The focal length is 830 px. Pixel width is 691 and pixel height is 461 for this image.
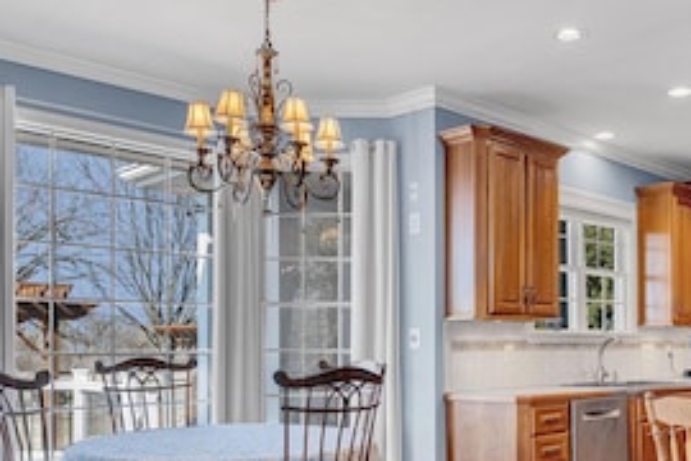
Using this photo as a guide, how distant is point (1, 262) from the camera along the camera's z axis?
4.19 meters

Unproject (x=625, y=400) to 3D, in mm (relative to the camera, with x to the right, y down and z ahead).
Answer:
(1796, 1083, 5007)

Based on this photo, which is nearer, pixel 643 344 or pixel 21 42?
pixel 21 42

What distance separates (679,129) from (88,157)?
3.82 m

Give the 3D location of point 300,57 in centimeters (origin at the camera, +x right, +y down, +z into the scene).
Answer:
(-20, -88, 456)

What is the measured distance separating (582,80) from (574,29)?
80 centimetres

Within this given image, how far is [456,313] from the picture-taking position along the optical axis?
4.83m

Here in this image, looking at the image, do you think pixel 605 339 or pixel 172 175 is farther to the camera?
pixel 605 339

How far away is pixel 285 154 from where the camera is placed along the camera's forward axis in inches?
143

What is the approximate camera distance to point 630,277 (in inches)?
253

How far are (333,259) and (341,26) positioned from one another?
1.61 metres

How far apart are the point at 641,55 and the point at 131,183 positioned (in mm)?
2851

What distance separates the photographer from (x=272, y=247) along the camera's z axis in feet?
17.1

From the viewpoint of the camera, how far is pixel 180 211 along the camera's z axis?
5002 millimetres

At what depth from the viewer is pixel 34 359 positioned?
443 centimetres

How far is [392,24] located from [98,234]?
6.49 feet

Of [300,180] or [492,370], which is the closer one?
[300,180]

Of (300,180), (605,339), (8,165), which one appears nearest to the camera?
(300,180)

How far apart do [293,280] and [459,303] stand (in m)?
1.07

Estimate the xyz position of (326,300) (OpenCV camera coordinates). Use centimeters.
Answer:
(-10, 45, 519)

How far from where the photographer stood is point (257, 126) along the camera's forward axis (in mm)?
3386

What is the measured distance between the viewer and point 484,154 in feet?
16.1

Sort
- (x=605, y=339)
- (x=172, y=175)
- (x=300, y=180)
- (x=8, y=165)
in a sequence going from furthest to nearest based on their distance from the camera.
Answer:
(x=605, y=339) → (x=172, y=175) → (x=8, y=165) → (x=300, y=180)
